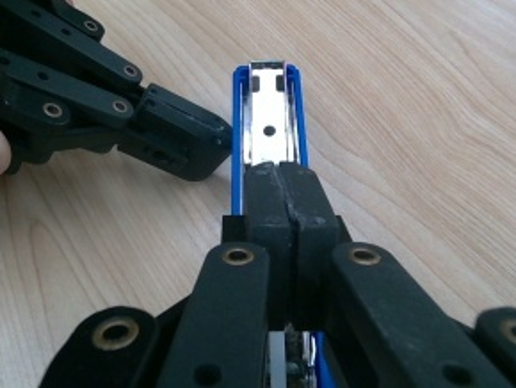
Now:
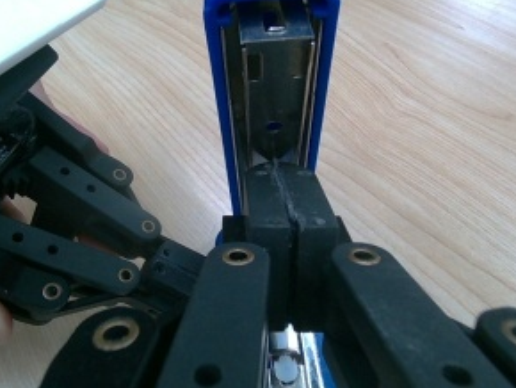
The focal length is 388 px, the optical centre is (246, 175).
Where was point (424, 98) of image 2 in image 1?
[501, 118]
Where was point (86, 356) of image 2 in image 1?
on the gripper
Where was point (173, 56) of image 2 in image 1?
[169, 31]
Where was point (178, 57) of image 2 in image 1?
[176, 34]
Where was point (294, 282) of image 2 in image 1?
on the gripper
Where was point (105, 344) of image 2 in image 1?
on the gripper
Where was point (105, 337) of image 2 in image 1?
on the gripper
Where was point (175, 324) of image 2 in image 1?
on the gripper
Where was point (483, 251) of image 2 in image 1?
out of view
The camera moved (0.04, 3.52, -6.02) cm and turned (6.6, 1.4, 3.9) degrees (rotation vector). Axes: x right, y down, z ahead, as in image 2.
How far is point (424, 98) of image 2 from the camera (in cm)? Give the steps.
Same point in image 1: (501, 118)
Lens distortion: small
Without the rotation = (501, 118) rotated by (-6.6, -1.4, -3.9) degrees = (482, 147)
Disparity in x = 482 − 424 = 58 px
Pixels from centre = 482 − 246 = 236 px
Depth = (focal length × move right − pixels from centre × move ahead) / disparity = (388 × 0.04 − 236 × (-6.02)) / 58 = (15.52 − (-1420.72)) / 58 = 1436.24 / 58 = 24.8 cm
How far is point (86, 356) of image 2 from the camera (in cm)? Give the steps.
Same point in image 1: it moves with the camera, so can't triangulate
Depth ≈ 5.2 cm
